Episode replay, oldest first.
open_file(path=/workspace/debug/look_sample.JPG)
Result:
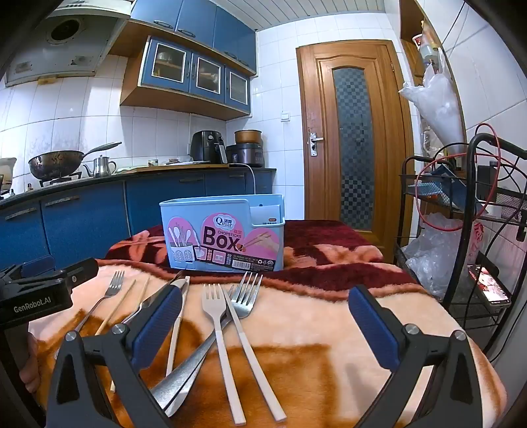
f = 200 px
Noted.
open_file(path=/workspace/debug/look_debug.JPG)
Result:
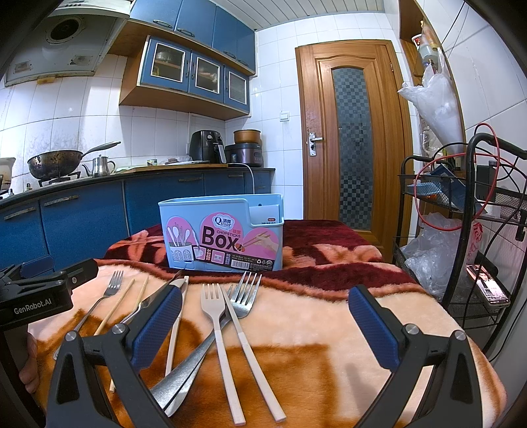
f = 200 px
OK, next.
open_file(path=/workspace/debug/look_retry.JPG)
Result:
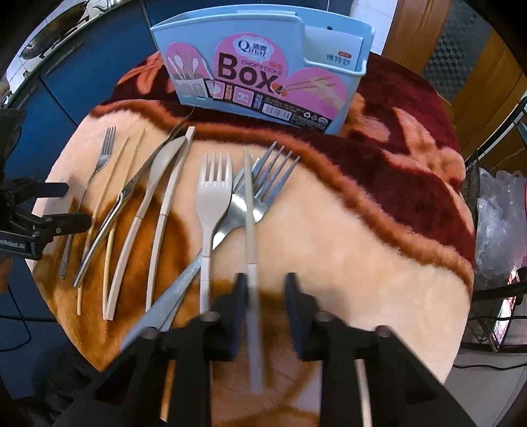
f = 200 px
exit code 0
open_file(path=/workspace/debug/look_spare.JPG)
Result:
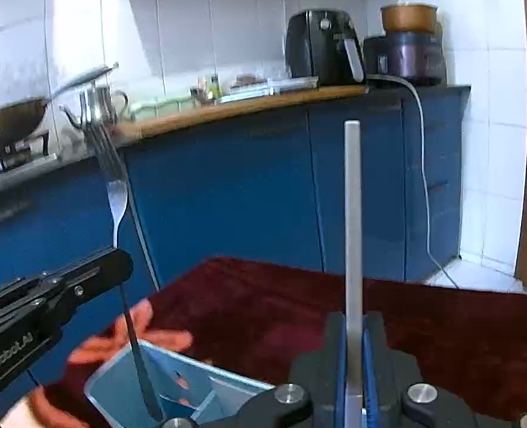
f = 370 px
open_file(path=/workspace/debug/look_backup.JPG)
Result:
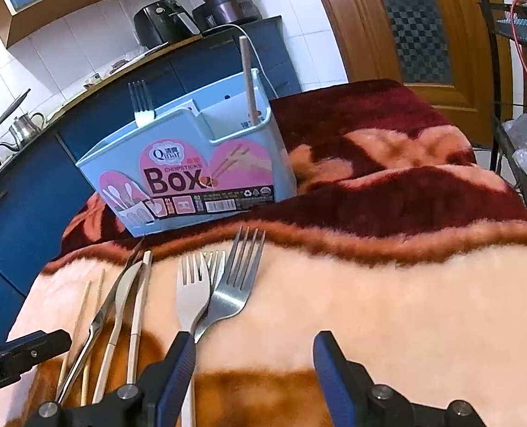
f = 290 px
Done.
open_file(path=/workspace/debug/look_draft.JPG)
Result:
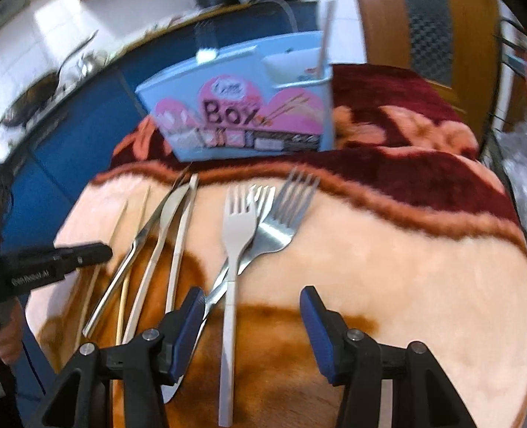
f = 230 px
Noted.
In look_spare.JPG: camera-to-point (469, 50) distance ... 115.8 centimeters
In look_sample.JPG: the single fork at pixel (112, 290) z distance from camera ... 21.5 centimeters
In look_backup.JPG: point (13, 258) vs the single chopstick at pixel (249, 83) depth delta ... 37.0 centimeters
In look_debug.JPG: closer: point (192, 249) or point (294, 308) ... point (294, 308)
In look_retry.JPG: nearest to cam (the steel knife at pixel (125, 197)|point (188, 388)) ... point (188, 388)
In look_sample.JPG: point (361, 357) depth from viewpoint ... 12.2 centimeters
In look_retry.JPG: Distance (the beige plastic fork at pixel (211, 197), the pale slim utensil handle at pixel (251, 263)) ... 5.5 centimeters
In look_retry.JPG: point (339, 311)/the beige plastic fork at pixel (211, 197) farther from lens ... the beige plastic fork at pixel (211, 197)
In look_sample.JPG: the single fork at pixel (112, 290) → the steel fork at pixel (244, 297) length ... 19.0 centimeters
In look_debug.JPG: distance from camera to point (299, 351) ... 14.0 centimeters
